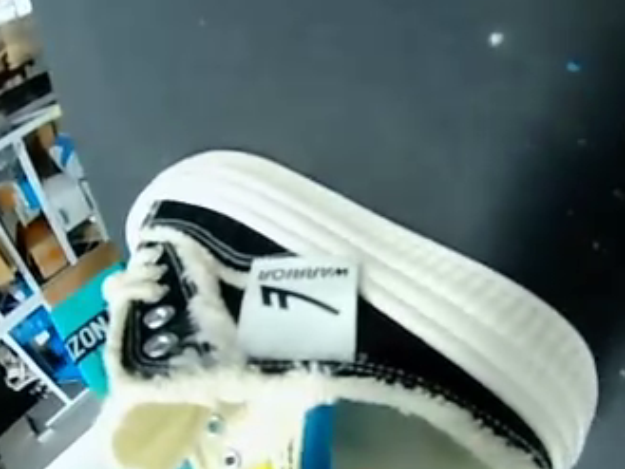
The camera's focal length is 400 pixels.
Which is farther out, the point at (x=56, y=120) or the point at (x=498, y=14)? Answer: the point at (x=56, y=120)
